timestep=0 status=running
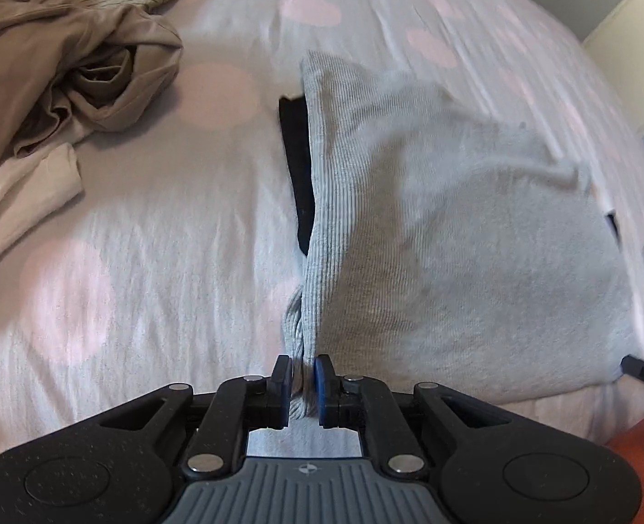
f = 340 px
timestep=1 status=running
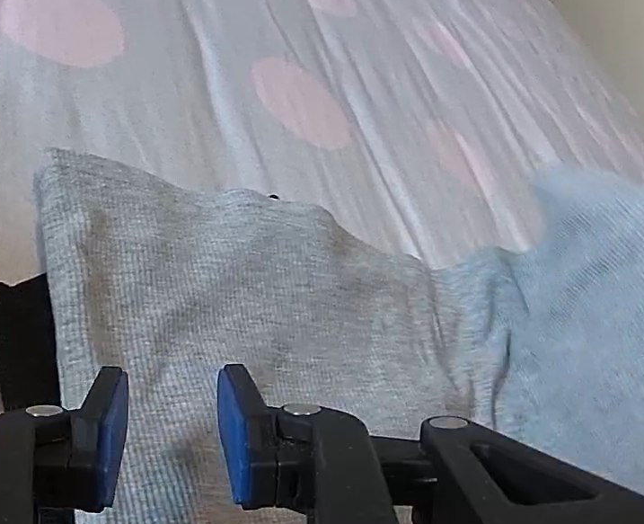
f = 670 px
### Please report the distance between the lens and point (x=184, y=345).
about 21.8 centimeters

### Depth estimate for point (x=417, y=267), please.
about 34.0 centimeters

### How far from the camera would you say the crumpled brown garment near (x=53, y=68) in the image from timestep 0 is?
about 13.0 centimeters

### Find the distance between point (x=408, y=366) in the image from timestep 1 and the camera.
about 28.4 centimeters

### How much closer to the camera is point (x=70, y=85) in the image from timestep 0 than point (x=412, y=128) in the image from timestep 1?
29.7 centimeters

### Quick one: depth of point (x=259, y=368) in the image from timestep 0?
about 17.3 centimeters

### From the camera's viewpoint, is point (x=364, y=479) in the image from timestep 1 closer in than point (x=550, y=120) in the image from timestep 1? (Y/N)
Y

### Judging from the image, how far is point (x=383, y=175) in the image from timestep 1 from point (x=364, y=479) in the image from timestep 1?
about 32.3 centimeters

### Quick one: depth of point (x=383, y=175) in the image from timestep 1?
about 39.9 centimeters

